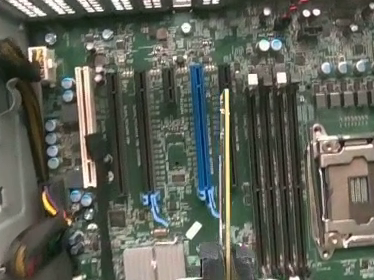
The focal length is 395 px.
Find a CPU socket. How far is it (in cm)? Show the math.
Pixel: (360, 181)
Edges: (353, 134), (363, 245)
Apparent size = √((363 − 353)² + (245 − 134)²) = 111 px
Real size ≈ 8.4 cm
Distance from the camera = focal length × real size / apparent size = 395 × 8.4 / 111 = 29.9 cm
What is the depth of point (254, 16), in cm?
29.6
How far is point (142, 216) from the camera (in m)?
0.295
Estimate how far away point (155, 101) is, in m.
0.295
